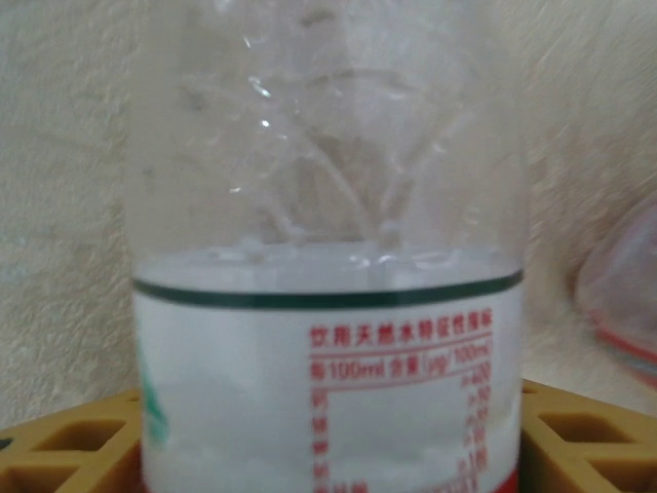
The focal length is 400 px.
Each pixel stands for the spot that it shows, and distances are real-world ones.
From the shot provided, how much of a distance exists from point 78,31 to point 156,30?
17 millimetres

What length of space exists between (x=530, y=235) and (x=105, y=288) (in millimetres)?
110

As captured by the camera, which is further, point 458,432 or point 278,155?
point 278,155

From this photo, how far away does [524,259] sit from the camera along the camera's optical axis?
10.9 cm

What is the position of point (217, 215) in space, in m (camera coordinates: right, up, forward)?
(-0.026, 0.007, 0.097)

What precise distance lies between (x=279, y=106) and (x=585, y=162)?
0.085 meters

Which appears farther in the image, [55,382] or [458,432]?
[55,382]

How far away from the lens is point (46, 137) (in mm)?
90

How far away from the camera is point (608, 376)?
0.115m

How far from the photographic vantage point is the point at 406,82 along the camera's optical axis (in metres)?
0.101

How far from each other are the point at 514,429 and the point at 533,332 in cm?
5.7

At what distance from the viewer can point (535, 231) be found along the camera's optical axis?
0.357 ft

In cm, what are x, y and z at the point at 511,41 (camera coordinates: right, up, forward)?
(4.9, 5.3, 10.4)

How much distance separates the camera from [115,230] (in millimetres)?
94

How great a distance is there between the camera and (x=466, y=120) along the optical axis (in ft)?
0.340

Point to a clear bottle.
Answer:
[329,339]

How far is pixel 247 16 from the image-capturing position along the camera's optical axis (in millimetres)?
95
